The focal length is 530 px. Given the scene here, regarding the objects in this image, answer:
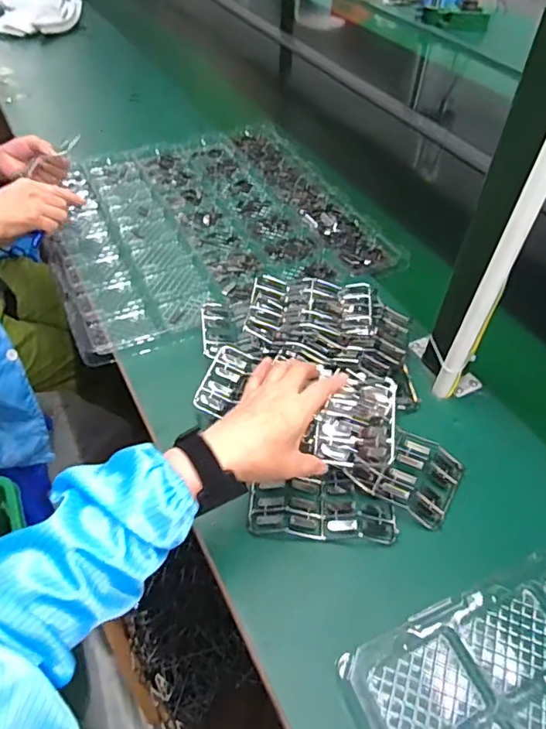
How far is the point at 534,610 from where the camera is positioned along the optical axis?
1.571 feet

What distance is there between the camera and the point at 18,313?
1.011m

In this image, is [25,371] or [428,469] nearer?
[428,469]

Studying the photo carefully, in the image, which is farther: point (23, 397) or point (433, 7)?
point (433, 7)

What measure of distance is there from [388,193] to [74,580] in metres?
2.143

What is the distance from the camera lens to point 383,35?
77.37 inches

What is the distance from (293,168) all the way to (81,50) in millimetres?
974

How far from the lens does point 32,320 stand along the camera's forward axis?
3.364 ft

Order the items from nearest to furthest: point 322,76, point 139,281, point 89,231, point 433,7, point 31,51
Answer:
1. point 139,281
2. point 89,231
3. point 31,51
4. point 433,7
5. point 322,76

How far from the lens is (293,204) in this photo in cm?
92.3

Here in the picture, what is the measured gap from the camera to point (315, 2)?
7.467 ft

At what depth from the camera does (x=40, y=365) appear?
39.48 inches

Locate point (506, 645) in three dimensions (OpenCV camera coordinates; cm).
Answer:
(20.2, 24.3, 45.5)

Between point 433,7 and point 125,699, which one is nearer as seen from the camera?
point 125,699

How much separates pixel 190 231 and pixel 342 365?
38.8 cm

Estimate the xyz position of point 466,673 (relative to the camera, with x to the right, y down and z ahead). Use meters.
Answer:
(0.161, 0.258, 0.439)

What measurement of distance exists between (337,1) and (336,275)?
5.478 ft

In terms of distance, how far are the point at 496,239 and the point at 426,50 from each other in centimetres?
162.5

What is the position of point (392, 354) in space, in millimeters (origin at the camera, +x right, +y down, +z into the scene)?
(142, -12, 627)

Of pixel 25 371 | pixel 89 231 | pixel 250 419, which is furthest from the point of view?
pixel 25 371

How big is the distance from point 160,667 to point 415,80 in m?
1.962

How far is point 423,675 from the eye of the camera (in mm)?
439

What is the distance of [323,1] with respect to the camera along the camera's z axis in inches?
88.87
